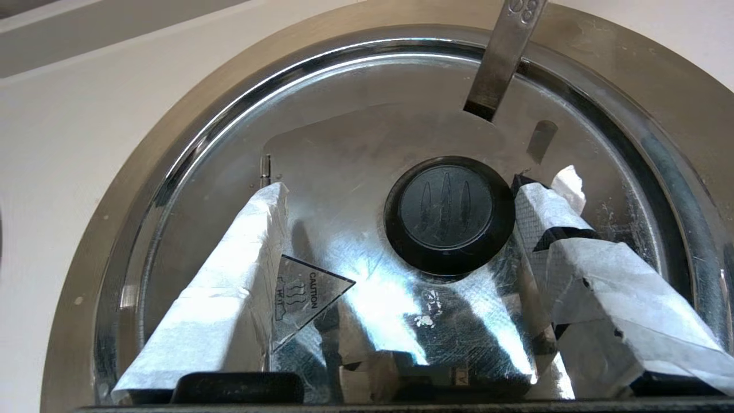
(1) I'm wondering whether the black knob is less wide than 0.02 metres. Write 1 for yes and 0 for no.
Solution: 0
(2) Estimate the distance between the camera and the black knob. Report lengths in m. Tell me briefly.
Solution: That's 0.090 metres.
